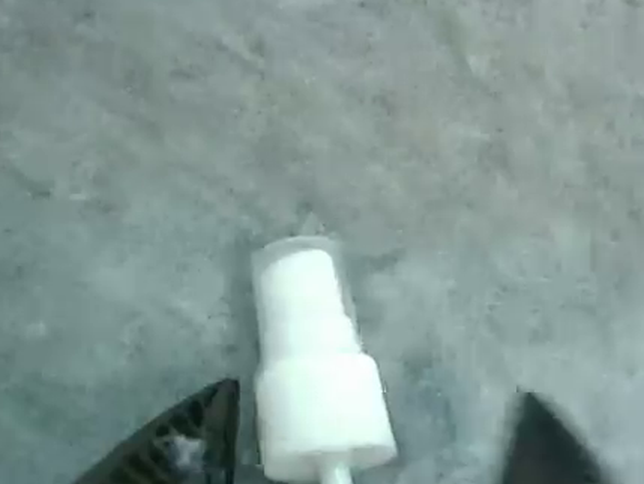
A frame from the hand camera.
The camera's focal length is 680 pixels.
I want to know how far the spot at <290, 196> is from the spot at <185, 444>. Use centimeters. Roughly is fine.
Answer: around 6 centimetres
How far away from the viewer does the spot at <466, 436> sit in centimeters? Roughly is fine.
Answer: around 13 centimetres
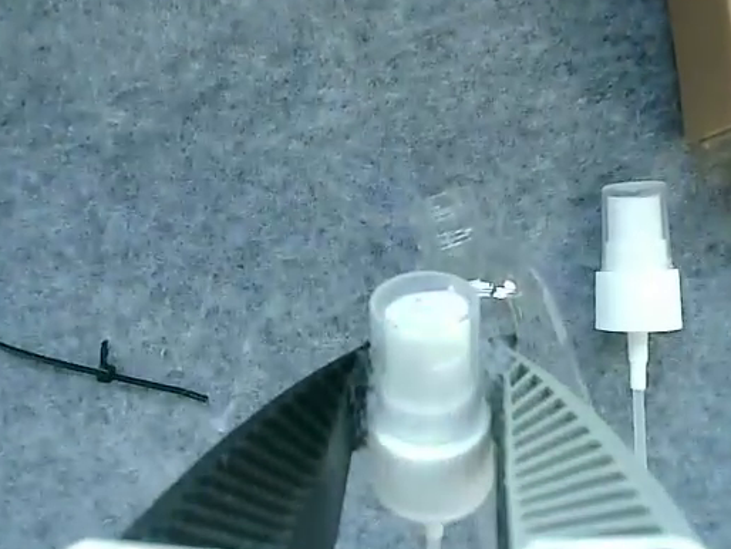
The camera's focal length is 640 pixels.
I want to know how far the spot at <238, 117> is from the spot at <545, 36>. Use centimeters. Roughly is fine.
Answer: around 9 centimetres
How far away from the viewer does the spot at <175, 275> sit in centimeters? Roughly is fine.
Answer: around 20 centimetres
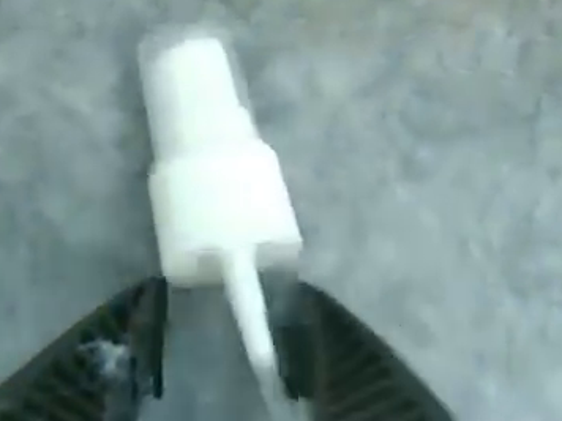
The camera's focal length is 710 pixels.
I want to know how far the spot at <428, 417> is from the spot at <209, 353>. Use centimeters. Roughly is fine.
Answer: around 4 centimetres
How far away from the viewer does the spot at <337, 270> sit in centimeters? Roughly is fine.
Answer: around 12 centimetres
